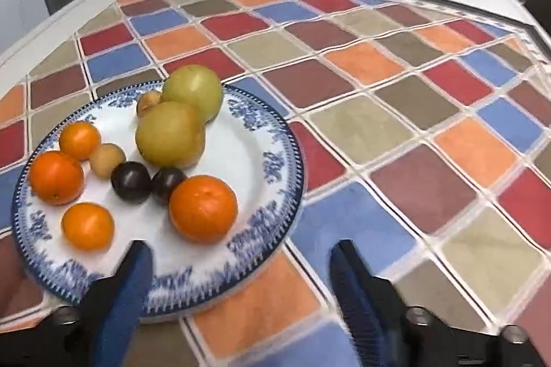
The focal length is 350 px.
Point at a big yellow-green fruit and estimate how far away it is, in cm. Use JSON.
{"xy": [196, 86], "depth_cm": 25.8}
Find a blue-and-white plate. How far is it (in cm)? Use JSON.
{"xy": [253, 151], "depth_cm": 25.7}
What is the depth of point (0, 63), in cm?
42.2
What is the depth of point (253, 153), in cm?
25.6
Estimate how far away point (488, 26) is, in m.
0.431
